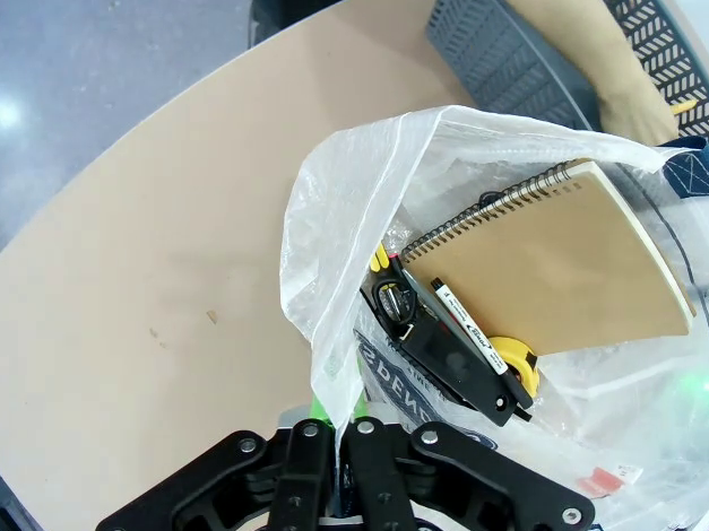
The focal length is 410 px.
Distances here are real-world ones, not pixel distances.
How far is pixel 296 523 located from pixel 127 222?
0.344m

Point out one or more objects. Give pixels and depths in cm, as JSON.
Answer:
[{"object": "tan spiral-bound notebook", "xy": [569, 261], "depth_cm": 23.0}, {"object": "white marker pen", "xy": [468, 330], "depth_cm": 31.9}]

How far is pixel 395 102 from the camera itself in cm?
36.3

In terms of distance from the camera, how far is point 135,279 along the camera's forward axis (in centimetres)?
33.9

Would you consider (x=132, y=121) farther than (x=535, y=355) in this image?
Yes

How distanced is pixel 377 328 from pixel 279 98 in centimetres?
22.2

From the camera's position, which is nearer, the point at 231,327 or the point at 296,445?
the point at 296,445

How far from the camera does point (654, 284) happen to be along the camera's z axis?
19.5 centimetres

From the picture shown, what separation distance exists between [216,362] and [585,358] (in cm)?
32.2

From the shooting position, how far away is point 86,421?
1.089 ft

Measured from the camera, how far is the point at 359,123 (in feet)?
1.180

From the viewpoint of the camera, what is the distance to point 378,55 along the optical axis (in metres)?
0.361

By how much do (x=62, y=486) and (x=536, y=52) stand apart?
609mm

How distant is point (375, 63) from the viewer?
36.1cm

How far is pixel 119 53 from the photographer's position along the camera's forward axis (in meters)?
1.175

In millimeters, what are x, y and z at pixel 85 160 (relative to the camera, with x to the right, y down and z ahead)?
(-929, -366, 1175)

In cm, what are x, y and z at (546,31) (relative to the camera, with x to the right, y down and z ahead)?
(14.3, -17.6, 24.8)

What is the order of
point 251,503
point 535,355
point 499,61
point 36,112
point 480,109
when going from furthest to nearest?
point 36,112 > point 480,109 > point 535,355 > point 499,61 > point 251,503
